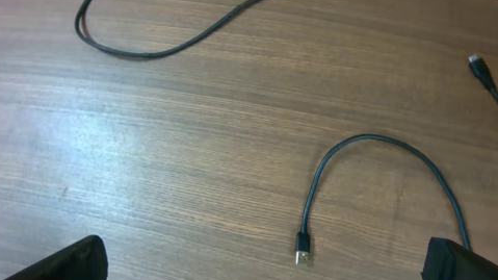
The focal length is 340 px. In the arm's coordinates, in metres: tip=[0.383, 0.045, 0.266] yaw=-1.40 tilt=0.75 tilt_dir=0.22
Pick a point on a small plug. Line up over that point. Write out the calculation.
Small plug: pixel (302, 235)
Spot straight below the gripper: (283, 245)
Offset right in the image ≈ 0.020 m
Offset up in the image ≈ 0.010 m
Image right, in the arm's axes = (cos(yaw), sin(yaw)) = (cos(-1.40), sin(-1.40)) = (0.170, -0.985)
Image up, in the arm's axes = (-sin(yaw), cos(yaw)) = (0.985, 0.170)
Move = offset right × image right + offset up × image up = 0.020 × (0.170, -0.985) + 0.010 × (0.985, 0.170) = (0.013, -0.018) m
Goal = tip + move = (0.383, 0.045) + (0.013, -0.018) = (0.396, 0.027) m
Length of the move = √(0.013² + (-0.018)²) = 0.022 m
Lined up before moving (within 0.02 m)? 0.022 ≥ 0.02, so no
